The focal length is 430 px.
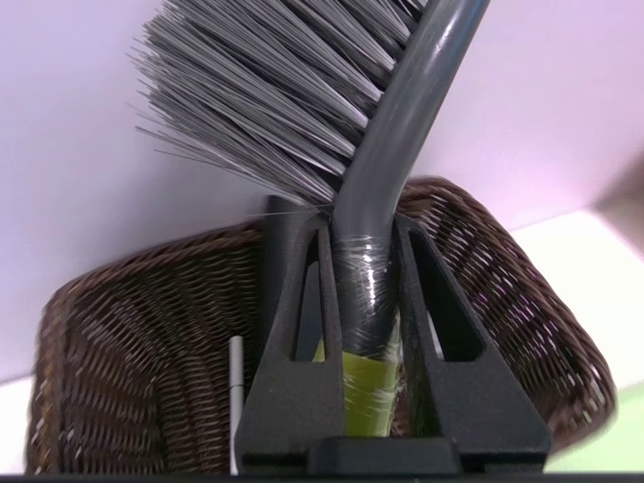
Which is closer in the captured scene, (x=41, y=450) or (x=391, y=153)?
(x=391, y=153)

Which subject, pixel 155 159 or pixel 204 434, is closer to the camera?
pixel 155 159

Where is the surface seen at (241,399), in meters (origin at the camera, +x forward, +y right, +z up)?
(0.320, -0.060, -0.117)

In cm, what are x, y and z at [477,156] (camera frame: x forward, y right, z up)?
(33.5, 12.0, 6.6)

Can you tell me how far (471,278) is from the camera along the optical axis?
1.011ft

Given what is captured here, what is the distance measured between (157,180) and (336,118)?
0.178 m

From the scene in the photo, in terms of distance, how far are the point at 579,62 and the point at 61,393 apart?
39.2 cm

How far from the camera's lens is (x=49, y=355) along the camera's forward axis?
0.251 meters

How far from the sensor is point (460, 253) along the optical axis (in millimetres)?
315

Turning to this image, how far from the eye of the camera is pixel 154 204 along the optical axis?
27.1cm

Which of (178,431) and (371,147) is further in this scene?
(178,431)

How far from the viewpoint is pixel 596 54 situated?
0.299m

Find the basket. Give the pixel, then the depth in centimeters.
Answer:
(117, 349), 30.3 centimeters

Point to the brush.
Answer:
(366, 167)

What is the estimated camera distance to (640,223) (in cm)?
42.1

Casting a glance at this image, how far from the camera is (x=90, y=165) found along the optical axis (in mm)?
238

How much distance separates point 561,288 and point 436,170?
162 millimetres

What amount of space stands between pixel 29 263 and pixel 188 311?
10.7cm

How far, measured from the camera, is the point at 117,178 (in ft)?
0.818
